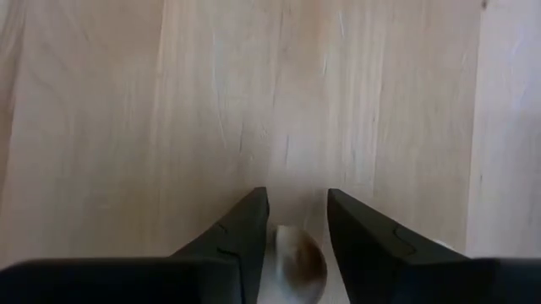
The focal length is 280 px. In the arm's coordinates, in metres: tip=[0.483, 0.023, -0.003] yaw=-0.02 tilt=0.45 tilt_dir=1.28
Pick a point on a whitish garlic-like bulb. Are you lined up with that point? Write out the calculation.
Whitish garlic-like bulb: pixel (299, 258)
Going straight down, the gripper lands at: (298, 199)
Error right in the image: about -0.003 m
Error up in the image: about -0.019 m
Image right, in the arm's axes = (cos(yaw), sin(yaw)) = (cos(-0.02), sin(-0.02)) = (1.000, -0.020)
Image up, in the arm's axes = (-sin(yaw), cos(yaw)) = (0.020, 1.000)
Move = error right * image right + error up * image up = -0.003 * (1.000, -0.020) + (-0.019) * (0.020, 1.000) = (-0.003, -0.019) m
Goal = tip + move = (0.483, 0.023) + (-0.003, -0.019) = (0.480, 0.004) m
Distance to move = sqrt((-0.003)^2 + (-0.019)^2) = 0.019 m
Lined up (within 0.02 m)? 0.019 < 0.02, so yes
